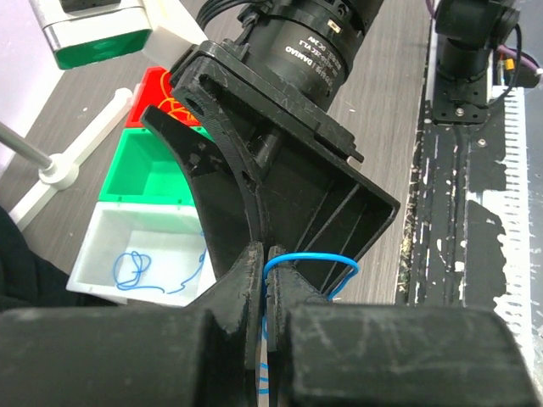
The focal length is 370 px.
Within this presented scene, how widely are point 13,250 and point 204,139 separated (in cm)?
46.4

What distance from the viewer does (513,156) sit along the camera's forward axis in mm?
476

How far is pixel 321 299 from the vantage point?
0.282ft

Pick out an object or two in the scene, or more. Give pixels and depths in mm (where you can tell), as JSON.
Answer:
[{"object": "white bin", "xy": [164, 242], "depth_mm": 530}, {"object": "blue cable", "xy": [315, 257]}]

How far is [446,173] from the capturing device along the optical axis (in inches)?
19.16

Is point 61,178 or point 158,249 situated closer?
point 158,249

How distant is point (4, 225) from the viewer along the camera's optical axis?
0.527 metres

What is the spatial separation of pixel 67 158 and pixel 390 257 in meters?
0.540

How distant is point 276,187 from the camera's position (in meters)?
0.146

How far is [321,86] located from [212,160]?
0.081 m

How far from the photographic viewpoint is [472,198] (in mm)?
463

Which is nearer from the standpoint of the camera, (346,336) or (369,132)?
(346,336)

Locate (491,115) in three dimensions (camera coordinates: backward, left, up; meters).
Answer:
(-0.504, -0.304, 0.121)

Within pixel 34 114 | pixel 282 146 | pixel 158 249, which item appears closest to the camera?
pixel 282 146

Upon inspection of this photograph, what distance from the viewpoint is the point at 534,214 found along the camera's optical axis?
43.8cm

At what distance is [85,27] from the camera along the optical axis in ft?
0.457

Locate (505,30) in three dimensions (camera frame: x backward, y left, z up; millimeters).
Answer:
(-436, -279, 206)

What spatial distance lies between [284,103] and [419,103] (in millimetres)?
480
